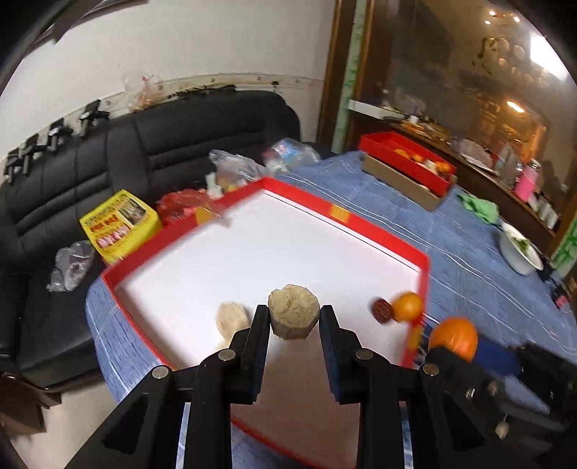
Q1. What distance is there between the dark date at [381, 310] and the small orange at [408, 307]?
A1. About 2.7 cm apart.

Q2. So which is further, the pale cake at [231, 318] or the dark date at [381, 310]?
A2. the dark date

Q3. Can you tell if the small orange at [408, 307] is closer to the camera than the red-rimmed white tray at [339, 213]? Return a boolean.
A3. true

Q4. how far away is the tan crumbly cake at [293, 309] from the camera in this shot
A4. 11.3 cm.

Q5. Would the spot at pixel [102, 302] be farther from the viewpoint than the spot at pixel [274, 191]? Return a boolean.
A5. false

